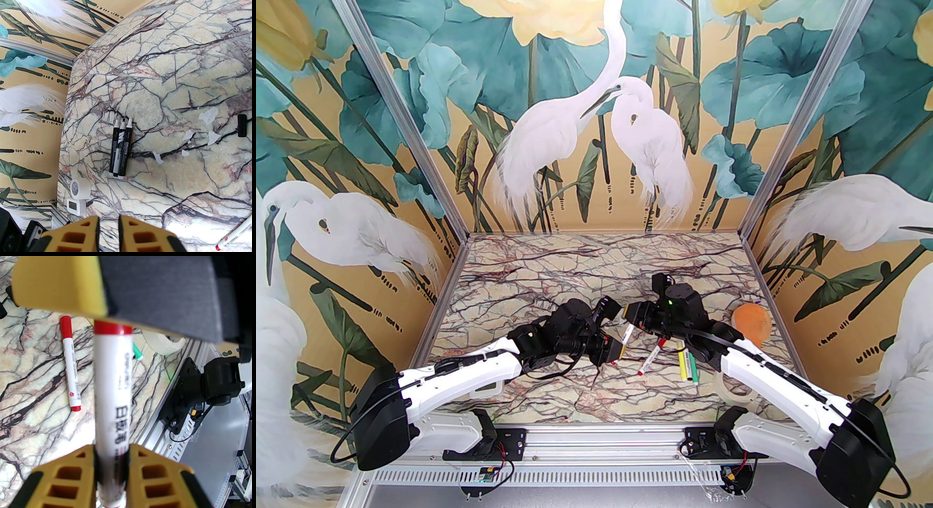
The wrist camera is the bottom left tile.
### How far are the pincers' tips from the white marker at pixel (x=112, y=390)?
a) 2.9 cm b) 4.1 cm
b

